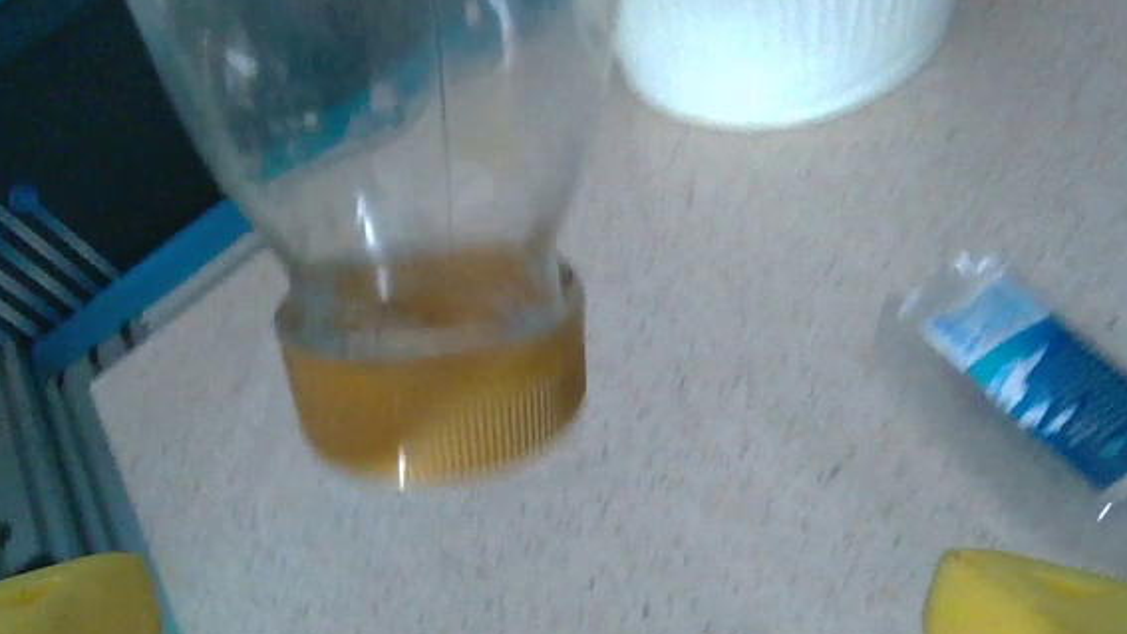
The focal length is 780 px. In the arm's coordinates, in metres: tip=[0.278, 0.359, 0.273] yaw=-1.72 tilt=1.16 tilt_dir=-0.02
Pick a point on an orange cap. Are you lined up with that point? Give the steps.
Orange cap: at (436, 396)
Going straight down, the gripper lands: below the image
Error right in the image ~ -0.007 m
Error up in the image ~ 0.017 m
Image right, in the arm's axes = (cos(yaw), sin(yaw)) = (cos(-1.72), sin(-1.72)) = (-0.149, -0.989)
Image up, in the arm's axes = (-sin(yaw), cos(yaw)) = (0.989, -0.149)
Move = error right * image right + error up * image up = -0.007 * (-0.149, -0.989) + 0.017 * (0.989, -0.149) = (0.018, 0.004) m
Target = tip + move = (0.278, 0.359) + (0.018, 0.004) = (0.296, 0.363) m
Length of the move = sqrt(0.018**2 + 0.004**2) = 0.018 m
Lined up (within 0.02 m)? 0.018 < 0.02, so yes
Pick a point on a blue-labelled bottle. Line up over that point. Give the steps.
Blue-labelled bottle: at (1042, 396)
Going straight down, the gripper lands: below the image
Error right in the image ~ 0.134 m
Error up in the image ~ 0.121 m
Image right, in the arm's axes = (cos(yaw), sin(yaw)) = (cos(-1.72), sin(-1.72)) = (-0.149, -0.989)
Image up, in the arm's axes = (-sin(yaw), cos(yaw)) = (0.989, -0.149)
Move = error right * image right + error up * image up = 0.134 * (-0.149, -0.989) + 0.121 * (0.989, -0.149) = (0.100, -0.151) m
Target = tip + move = (0.278, 0.359) + (0.100, -0.151) = (0.378, 0.208) m
Length of the move = sqrt(0.100**2 + (-0.151)**2) = 0.181 m
Lined up already (within 0.02 m)? 0.181 >= 0.02, so no
